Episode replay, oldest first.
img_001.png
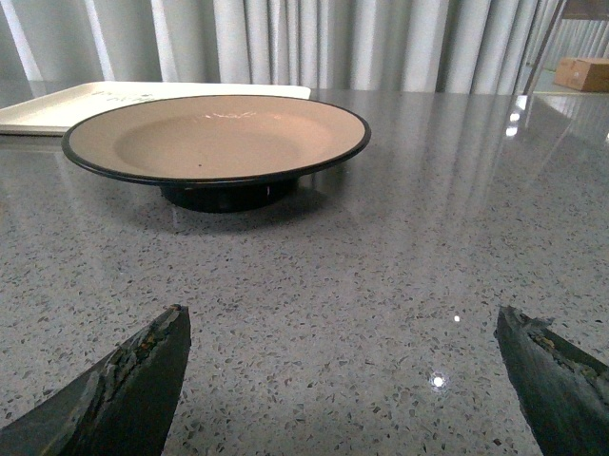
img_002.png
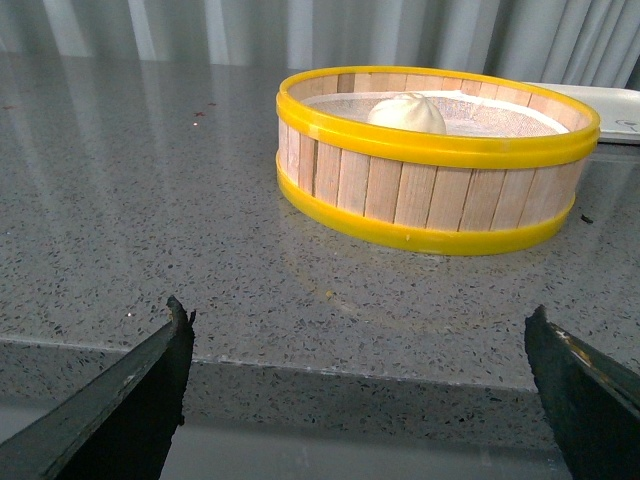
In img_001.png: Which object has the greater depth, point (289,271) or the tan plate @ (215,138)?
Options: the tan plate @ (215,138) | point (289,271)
the tan plate @ (215,138)
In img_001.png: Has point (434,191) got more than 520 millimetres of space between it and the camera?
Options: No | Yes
No
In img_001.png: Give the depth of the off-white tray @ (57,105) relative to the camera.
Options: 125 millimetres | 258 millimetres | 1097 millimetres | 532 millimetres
532 millimetres
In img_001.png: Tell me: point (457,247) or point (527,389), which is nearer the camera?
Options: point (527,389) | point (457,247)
point (527,389)
